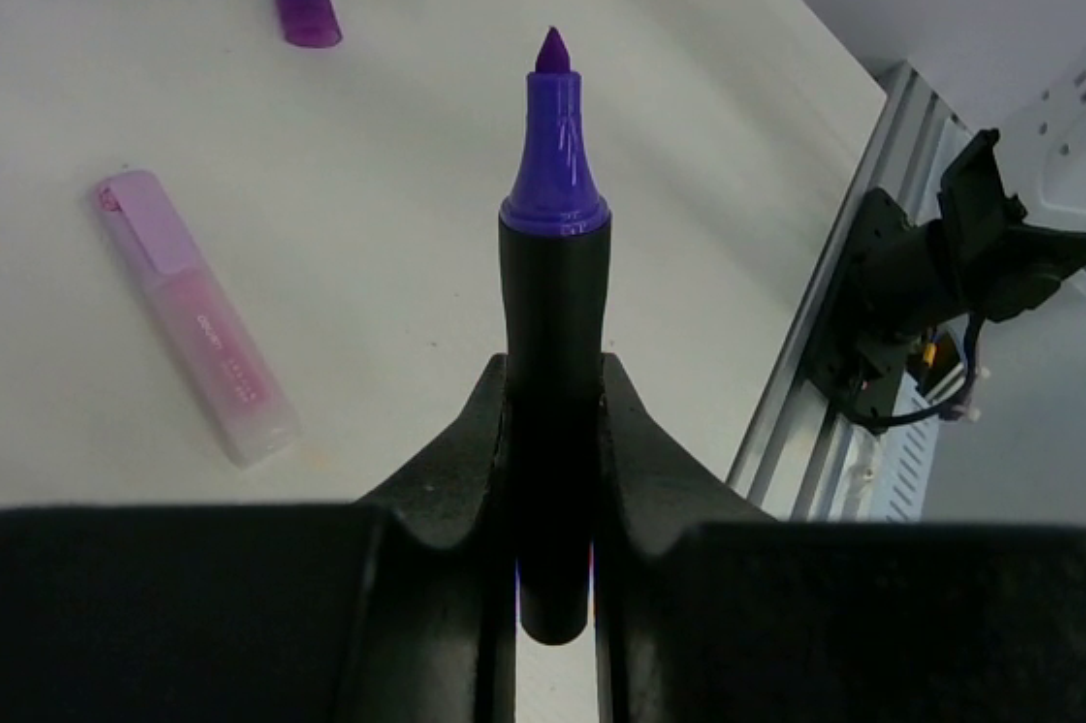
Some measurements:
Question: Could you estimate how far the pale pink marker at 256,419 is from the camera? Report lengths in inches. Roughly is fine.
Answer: 11 inches.

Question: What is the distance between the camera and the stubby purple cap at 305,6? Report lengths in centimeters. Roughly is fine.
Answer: 35 centimeters.

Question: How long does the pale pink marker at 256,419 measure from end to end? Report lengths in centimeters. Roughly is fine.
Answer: 11 centimeters.

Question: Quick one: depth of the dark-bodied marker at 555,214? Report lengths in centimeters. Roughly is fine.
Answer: 10 centimeters.

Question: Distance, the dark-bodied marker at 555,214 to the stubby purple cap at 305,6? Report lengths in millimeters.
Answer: 297 millimeters.

